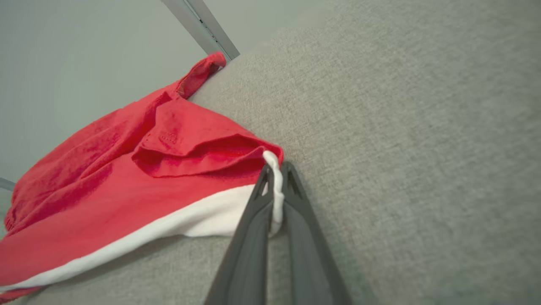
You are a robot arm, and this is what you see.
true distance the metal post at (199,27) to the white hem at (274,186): 21 inches
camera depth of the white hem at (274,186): 3 inches
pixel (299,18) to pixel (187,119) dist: 6 inches
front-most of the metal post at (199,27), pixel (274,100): pixel (274,100)
